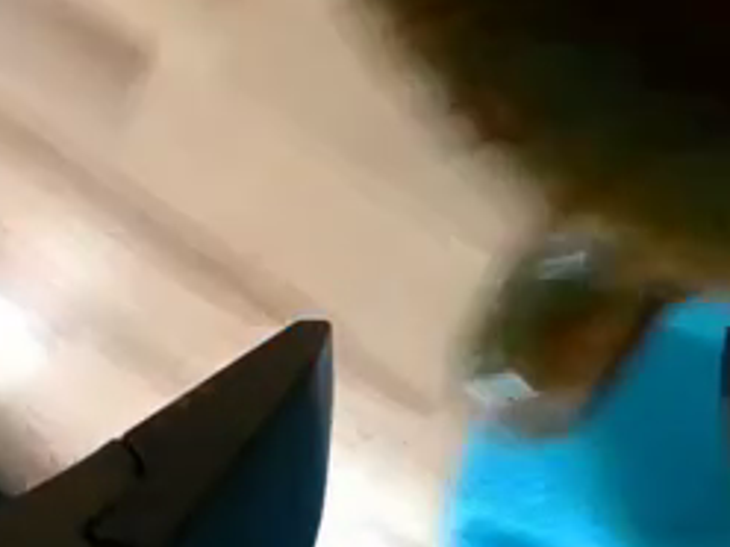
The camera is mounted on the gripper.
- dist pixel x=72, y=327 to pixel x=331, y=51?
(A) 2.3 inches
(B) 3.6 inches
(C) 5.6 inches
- C
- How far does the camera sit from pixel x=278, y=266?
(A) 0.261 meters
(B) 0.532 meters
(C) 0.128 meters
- A
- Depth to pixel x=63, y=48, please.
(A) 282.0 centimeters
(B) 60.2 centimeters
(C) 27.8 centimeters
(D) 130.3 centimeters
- C
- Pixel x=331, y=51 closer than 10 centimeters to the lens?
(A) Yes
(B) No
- B
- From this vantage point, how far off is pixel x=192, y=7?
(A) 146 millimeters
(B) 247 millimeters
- B
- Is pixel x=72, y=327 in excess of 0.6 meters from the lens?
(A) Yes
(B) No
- B
